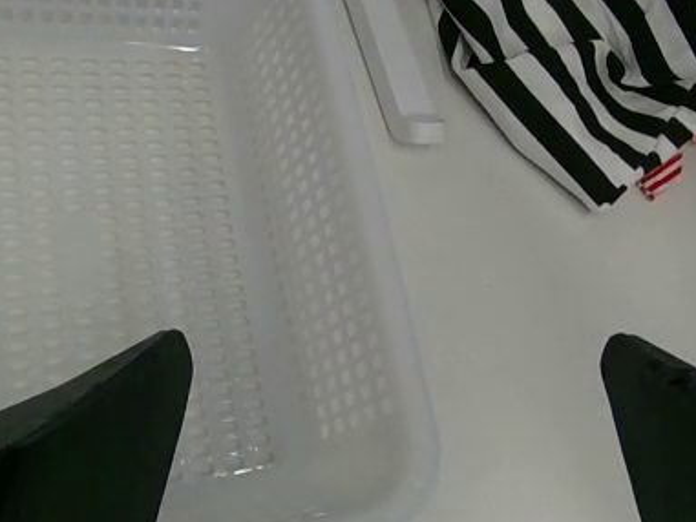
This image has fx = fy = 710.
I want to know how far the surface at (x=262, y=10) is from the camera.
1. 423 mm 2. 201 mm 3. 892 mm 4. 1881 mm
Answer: 1
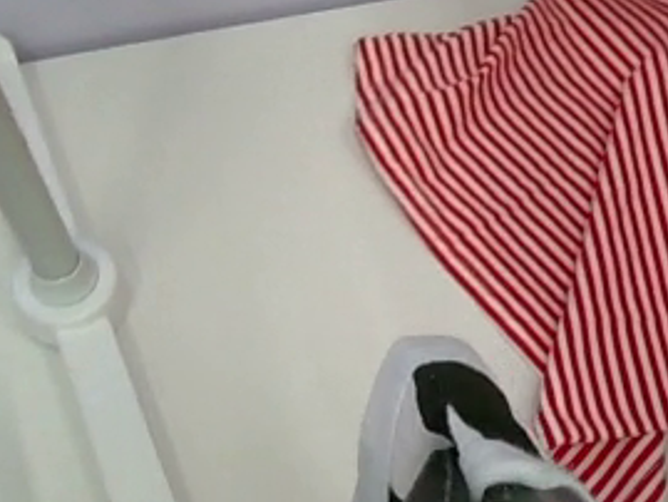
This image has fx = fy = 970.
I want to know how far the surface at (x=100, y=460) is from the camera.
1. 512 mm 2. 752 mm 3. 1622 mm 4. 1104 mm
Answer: 1
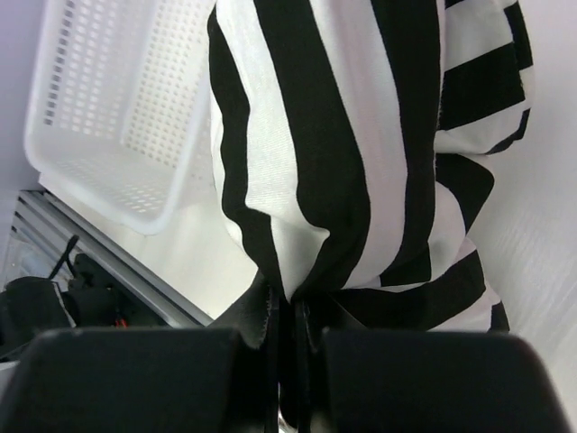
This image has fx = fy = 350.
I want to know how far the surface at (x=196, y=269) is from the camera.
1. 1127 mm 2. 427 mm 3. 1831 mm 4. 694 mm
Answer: 2
